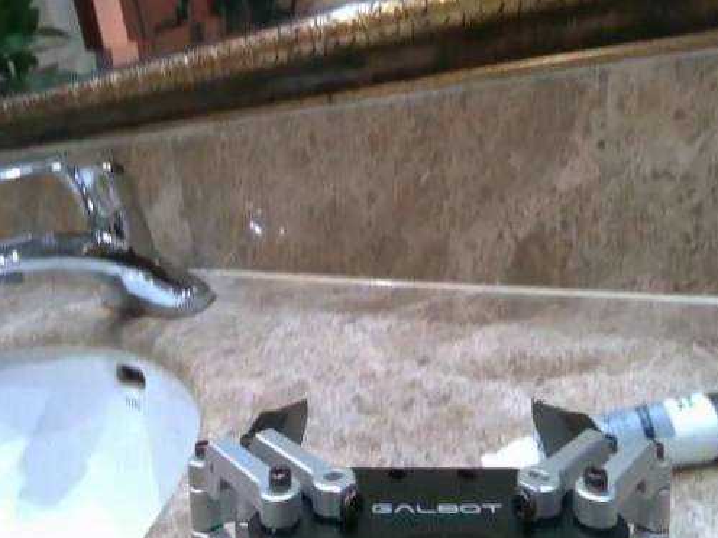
Identify whichever of the spot at pixel (516, 169) and the spot at pixel (571, 398) lies farther from the camera.
Answer:
the spot at pixel (516, 169)
Identify whichever of the spot at pixel (487, 42) and the spot at pixel (311, 31) lies farther from the camera.
Answer:
the spot at pixel (311, 31)
Identify whichever of the spot at pixel (634, 162) and the spot at pixel (274, 181) lies farther from the camera.
Answer:
the spot at pixel (274, 181)
How far away from the viewer does the spot at pixel (491, 450) sit?
Answer:
~23.5cm
Let me check the distance from the spot at pixel (311, 31) to the spot at pixel (571, 398).
Answer:
~28.5cm
